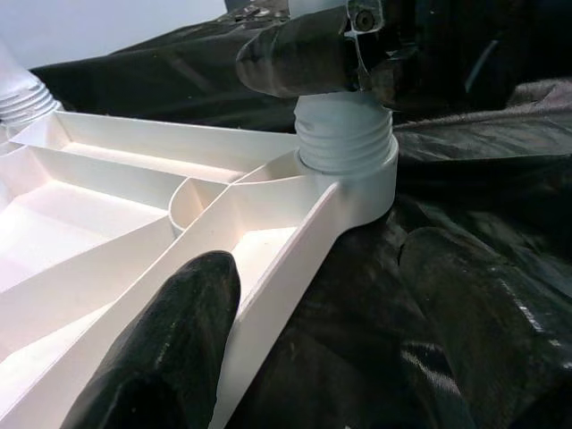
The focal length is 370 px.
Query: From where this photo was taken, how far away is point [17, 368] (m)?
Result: ~0.142m.
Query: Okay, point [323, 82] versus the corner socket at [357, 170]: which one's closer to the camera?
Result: Point [323, 82].
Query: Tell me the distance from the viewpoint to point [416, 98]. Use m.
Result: ~0.107m.
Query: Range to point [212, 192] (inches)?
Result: ~7.2in.
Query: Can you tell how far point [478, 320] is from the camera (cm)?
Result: ~6.6cm.
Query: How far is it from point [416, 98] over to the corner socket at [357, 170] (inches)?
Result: ~2.3in.
